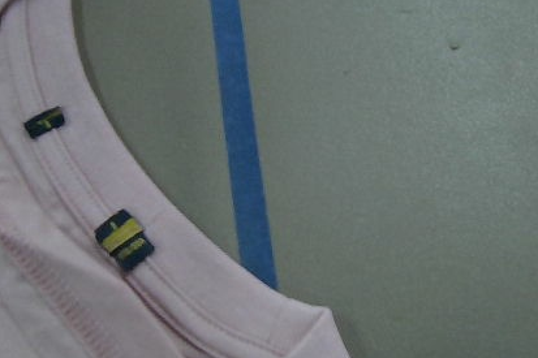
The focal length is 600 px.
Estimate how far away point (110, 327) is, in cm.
17.0
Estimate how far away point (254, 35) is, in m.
0.207
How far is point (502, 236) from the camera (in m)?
0.180
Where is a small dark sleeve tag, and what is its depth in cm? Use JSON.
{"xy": [121, 238], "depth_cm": 18.2}
